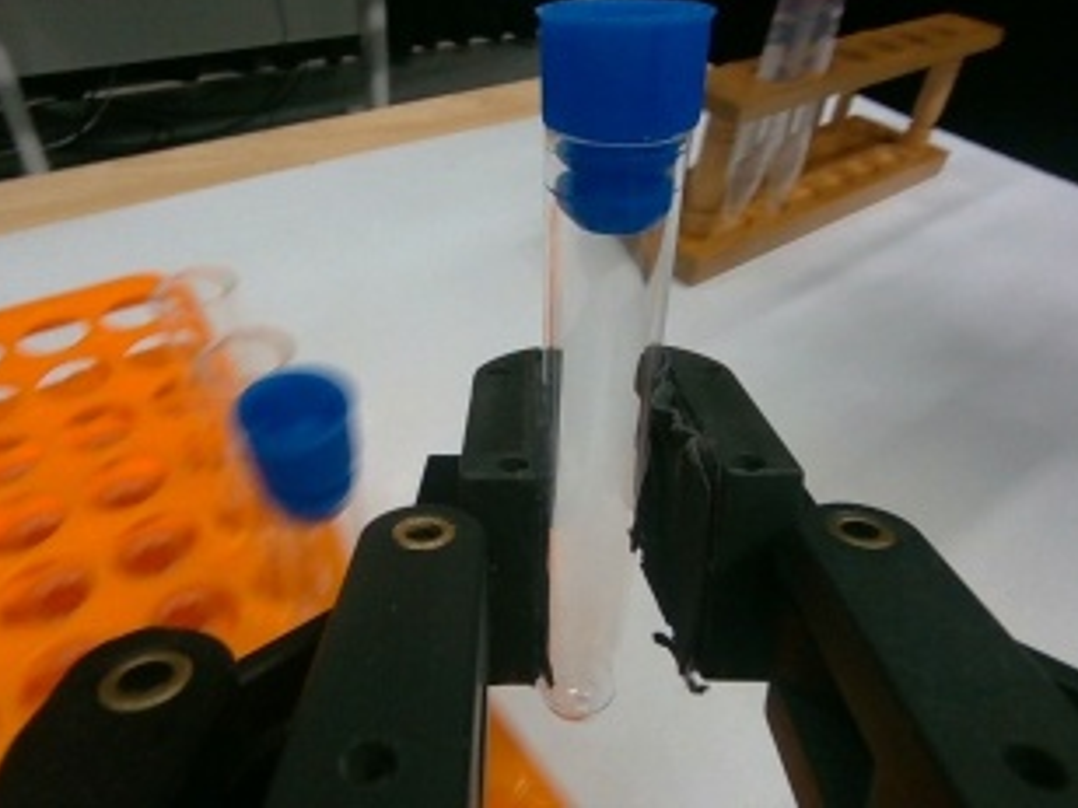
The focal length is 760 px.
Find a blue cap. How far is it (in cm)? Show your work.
Location: (295, 400)
Endpoints: (295, 369), (295, 515)
Size in pixels = 515 - 369 = 146 px
Actual size: about 2.1 cm
Depth = focal length * actual size / size in pixels = 760 * 2.1 / 146 = 10.9 cm
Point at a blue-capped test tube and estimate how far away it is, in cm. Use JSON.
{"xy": [624, 47], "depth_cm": 5.6}
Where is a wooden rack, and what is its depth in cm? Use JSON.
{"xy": [873, 159], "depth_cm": 44.5}
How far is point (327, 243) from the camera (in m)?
0.354
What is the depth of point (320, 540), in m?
0.172
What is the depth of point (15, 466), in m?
0.182
